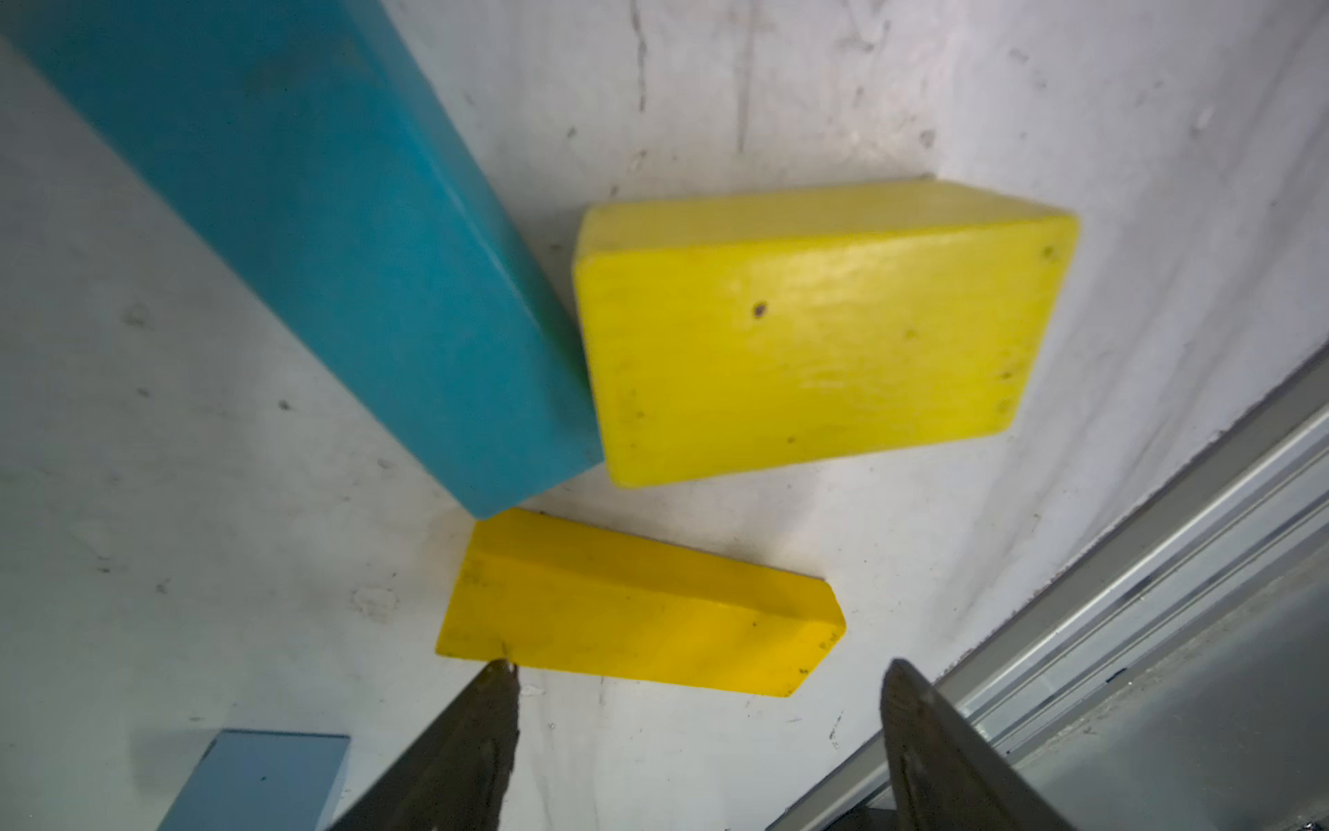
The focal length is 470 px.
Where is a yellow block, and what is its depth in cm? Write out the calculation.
Pixel: (828, 321)
Edge pixels: (586, 348), (1050, 312)
Apparent size = √((1050 - 586)² + (348 - 312)²) = 465 px
True size ≈ 5.7 cm
Distance from the camera = focal length · true size / apparent size = 470 · 5.7 / 465 = 5.8 cm
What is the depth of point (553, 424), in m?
0.072
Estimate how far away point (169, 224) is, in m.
0.063
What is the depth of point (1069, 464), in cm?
12.0
